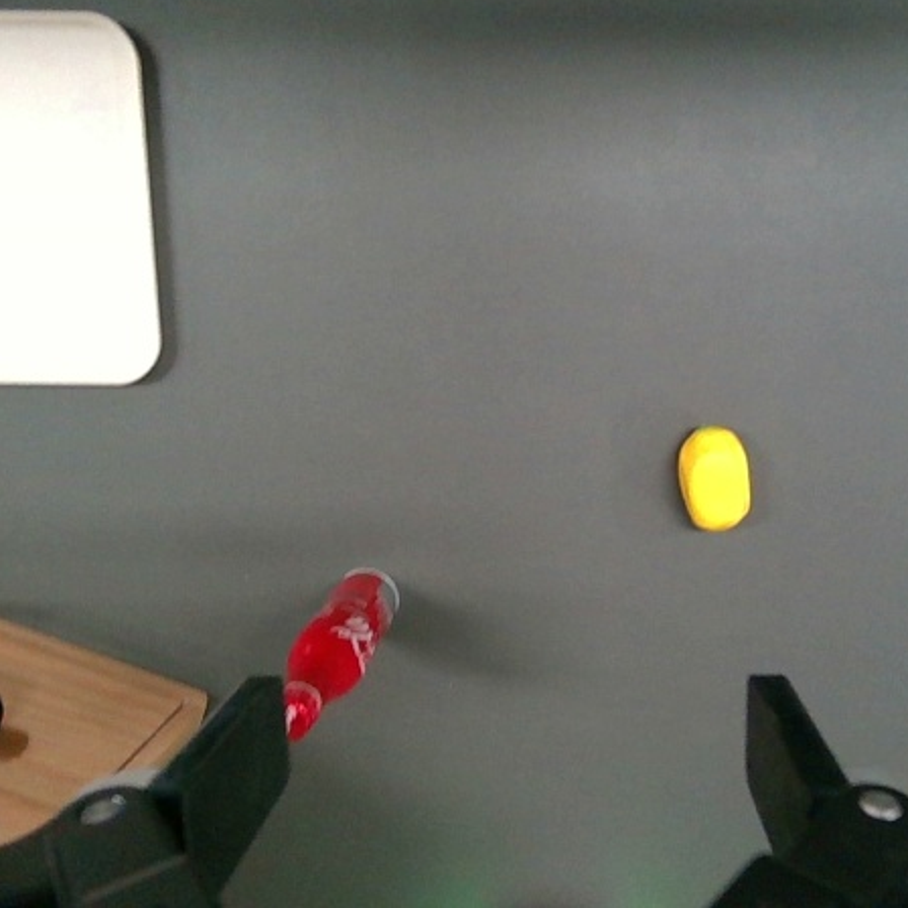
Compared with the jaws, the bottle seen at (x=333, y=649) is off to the left.
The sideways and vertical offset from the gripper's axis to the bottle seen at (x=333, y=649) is 0.141 meters left and 0.144 meters down.
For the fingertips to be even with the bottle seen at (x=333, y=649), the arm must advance 0.347 meters.
